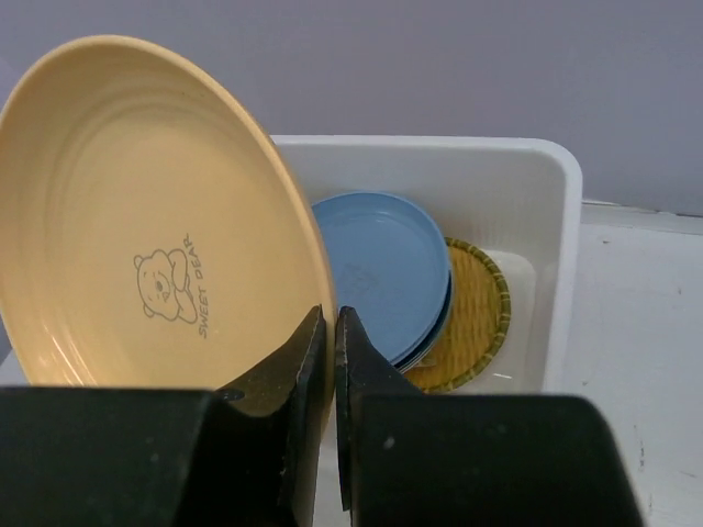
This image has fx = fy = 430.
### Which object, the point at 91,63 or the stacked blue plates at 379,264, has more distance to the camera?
the stacked blue plates at 379,264

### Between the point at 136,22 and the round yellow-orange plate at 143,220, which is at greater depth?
the point at 136,22

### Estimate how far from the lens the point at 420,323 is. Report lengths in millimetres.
368 mm

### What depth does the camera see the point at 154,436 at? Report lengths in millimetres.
32 mm

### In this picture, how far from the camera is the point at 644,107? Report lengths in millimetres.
373 mm

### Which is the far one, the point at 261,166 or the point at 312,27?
the point at 312,27

